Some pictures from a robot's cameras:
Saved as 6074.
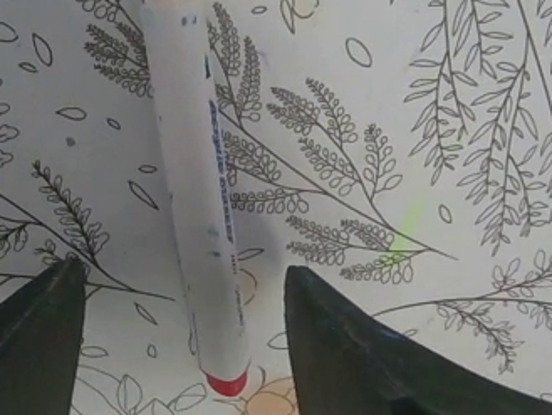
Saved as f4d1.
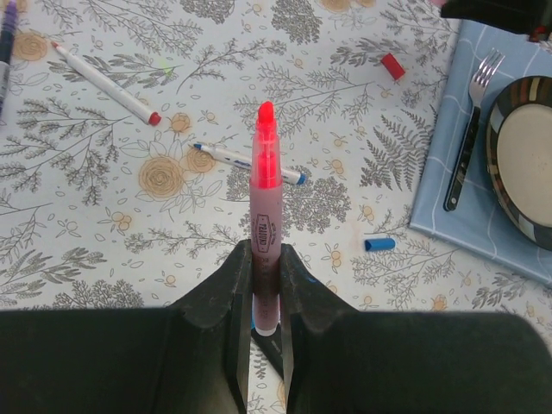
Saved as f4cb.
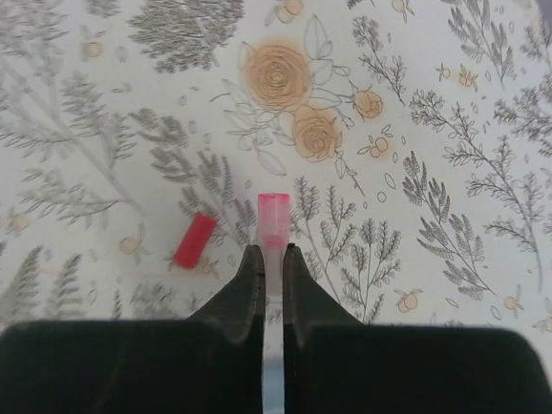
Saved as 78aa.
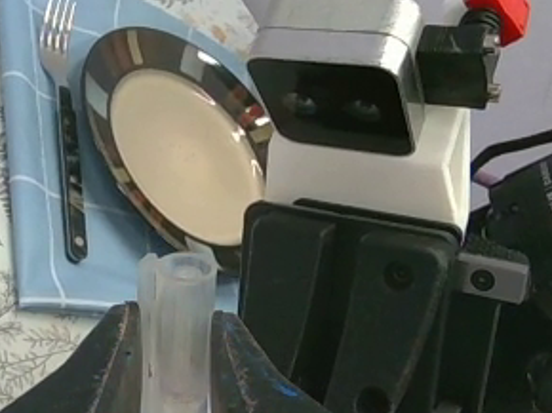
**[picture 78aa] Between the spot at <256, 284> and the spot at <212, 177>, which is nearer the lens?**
the spot at <256, 284>

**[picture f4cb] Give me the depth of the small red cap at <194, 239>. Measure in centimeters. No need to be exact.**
approx. 21 cm

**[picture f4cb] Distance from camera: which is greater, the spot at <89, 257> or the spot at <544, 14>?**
the spot at <544, 14>

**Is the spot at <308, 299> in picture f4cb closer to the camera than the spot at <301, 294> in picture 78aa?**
yep

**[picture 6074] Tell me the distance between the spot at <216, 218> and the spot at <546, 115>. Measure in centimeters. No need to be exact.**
approx. 8 cm

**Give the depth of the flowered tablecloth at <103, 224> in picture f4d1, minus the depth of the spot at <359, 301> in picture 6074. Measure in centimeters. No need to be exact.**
12 cm

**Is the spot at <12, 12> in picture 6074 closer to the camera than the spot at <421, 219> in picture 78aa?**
yep

